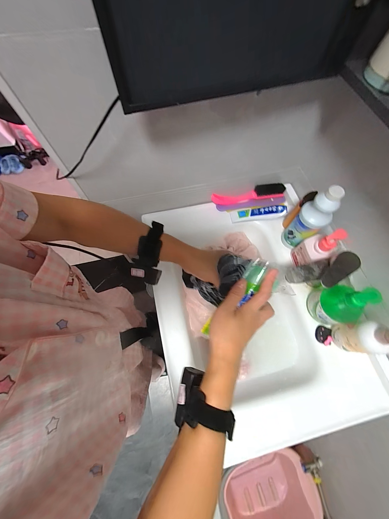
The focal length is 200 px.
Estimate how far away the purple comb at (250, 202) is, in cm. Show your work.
Edges: (216, 208), (285, 199)
Physical span across the line of sight ≈ 21.2 cm
Apparent span = √((285 − 216)² + (208 − 199)²) = 70 px
Distance from the camera = focal length × physical span / apparent span = 200 × 21.2 / 70 = 60.6 cm
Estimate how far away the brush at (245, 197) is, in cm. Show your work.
Edges: (211, 200), (285, 188)
Physical span across the line of sight ≈ 22.7 cm
Apparent span = √((285 − 211)² + (200 − 188)²) = 75 px
Distance from the camera = focal length × physical span / apparent span = 200 × 22.7 / 75 = 60.5 cm
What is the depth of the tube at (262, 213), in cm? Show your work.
Edges: (230, 217), (288, 210)
Physical span across the line of sight ≈ 16.9 cm
Apparent span = √((288 − 230)² + (217 − 210)²) = 58 px
Distance from the camera = focal length × physical span / apparent span = 200 × 16.9 / 58 = 58.3 cm
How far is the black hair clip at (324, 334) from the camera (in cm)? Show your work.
Edges: (324, 326), (324, 345)
Physical span across the line of sight ≈ 4.6 cm
Apparent span = 345 − 326 = 19 px
Distance from the camera = focal length × physical span / apparent span = 200 × 4.6 / 19 = 48.4 cm
